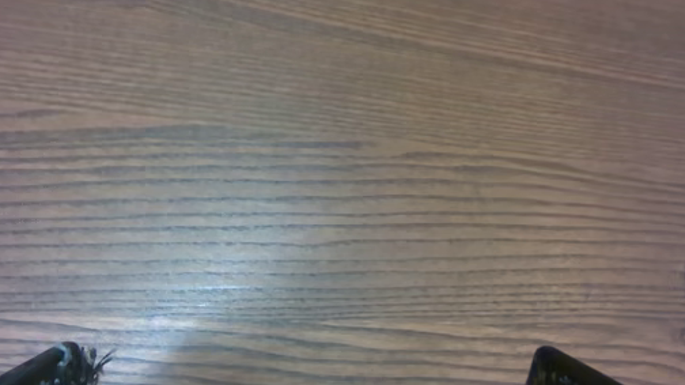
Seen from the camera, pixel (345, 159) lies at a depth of 0.30 m.
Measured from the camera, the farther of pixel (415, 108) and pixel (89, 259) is pixel (415, 108).
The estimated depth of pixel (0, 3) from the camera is 0.27 m.
